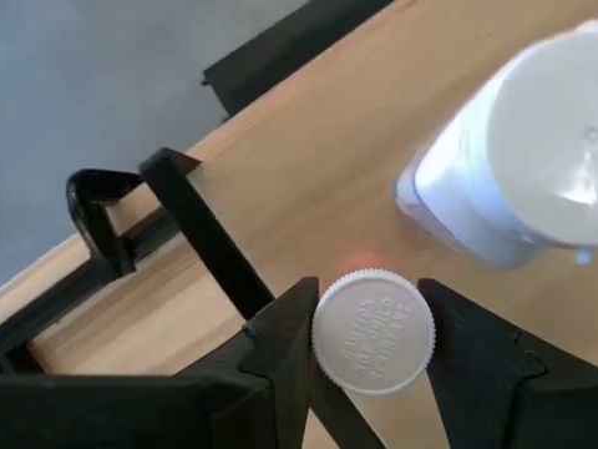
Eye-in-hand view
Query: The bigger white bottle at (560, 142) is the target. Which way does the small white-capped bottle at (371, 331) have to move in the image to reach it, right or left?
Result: Right
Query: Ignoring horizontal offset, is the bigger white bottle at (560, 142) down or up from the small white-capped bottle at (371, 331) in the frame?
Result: Up
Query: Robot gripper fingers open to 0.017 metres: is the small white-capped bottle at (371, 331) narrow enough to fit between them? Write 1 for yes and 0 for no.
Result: 0
